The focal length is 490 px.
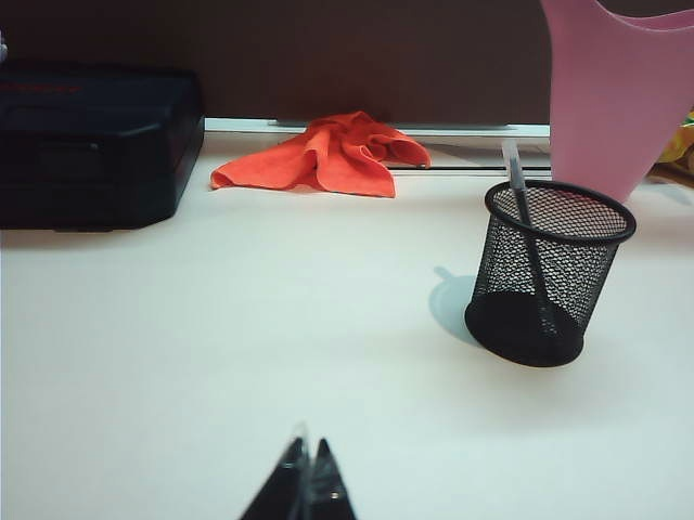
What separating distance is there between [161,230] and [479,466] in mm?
340

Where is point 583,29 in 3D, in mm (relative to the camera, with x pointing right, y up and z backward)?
(220, 224, -477)

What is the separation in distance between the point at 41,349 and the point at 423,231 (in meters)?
0.33

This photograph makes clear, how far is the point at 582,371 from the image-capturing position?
0.33 m

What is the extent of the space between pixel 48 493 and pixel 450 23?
2.110 ft

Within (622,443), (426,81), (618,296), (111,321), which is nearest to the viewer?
(622,443)

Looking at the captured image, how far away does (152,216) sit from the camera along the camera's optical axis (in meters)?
0.46

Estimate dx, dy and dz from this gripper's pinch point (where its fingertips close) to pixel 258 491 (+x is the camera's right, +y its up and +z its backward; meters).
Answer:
(-0.039, -0.075, -0.148)

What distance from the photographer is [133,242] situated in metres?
0.43

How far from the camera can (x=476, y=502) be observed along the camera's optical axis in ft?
0.81

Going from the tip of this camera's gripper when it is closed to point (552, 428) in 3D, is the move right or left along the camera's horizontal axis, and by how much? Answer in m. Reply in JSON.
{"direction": "right", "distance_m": 0.123}

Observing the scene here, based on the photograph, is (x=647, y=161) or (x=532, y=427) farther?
(x=647, y=161)

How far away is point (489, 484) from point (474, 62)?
57.8 centimetres

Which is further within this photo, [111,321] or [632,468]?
[111,321]

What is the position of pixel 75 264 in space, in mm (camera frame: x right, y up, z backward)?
(-227, -3, -399)

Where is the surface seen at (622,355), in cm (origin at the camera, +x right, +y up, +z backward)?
(18.5, -6.6, -34.4)

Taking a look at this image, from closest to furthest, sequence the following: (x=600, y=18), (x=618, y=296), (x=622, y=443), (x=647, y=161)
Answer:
(x=622, y=443) < (x=618, y=296) < (x=600, y=18) < (x=647, y=161)

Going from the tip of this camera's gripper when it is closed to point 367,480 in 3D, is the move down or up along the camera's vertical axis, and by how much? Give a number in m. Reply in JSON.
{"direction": "down", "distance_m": 0.074}

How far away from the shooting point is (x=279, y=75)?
654 mm

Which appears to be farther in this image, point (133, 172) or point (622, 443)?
point (133, 172)

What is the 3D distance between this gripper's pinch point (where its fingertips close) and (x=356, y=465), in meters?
0.18

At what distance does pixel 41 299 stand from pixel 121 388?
120mm

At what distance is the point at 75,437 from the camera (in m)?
0.26

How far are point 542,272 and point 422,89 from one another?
460 mm

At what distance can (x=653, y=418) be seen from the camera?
297 mm

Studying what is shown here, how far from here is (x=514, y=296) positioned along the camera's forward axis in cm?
31.9

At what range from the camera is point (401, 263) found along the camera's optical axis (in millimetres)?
428
